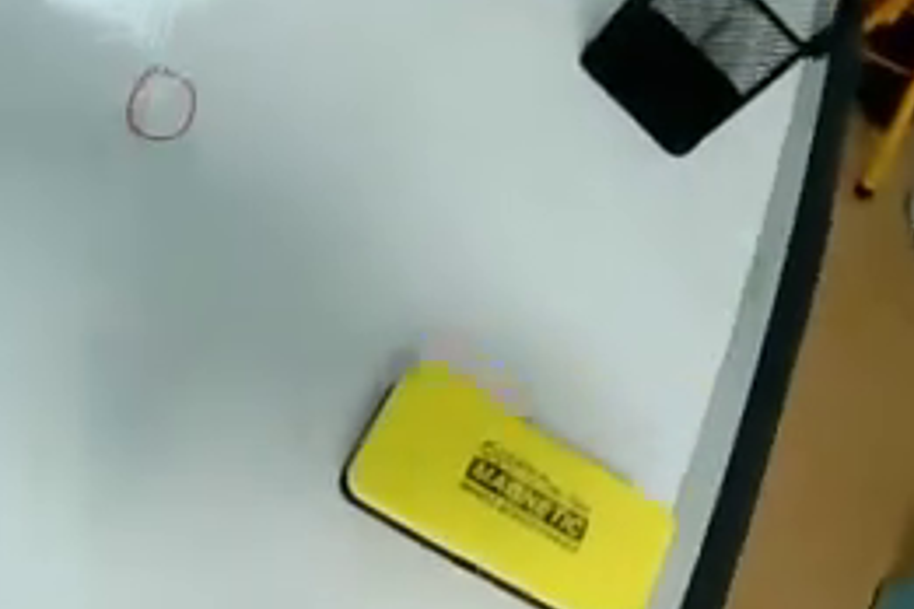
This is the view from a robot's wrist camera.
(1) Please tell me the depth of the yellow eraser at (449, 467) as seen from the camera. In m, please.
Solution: 0.228 m
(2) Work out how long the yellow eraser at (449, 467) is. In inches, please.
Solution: 4.3 in
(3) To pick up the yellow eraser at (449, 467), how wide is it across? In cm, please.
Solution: 5.1 cm
